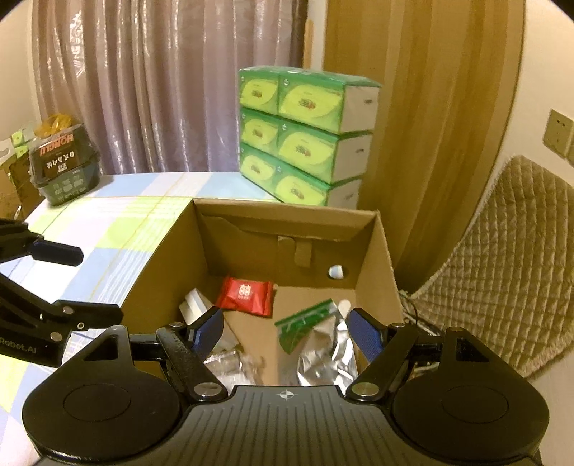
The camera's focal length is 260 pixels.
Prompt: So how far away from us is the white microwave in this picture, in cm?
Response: I'd need a view that shows the white microwave, and this one doesn't.

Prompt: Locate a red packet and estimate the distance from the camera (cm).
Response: (247, 292), 32.9 cm

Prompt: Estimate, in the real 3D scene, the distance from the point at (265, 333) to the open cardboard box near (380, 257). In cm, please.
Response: 16.0 cm.

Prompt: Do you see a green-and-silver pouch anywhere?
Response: Yes.

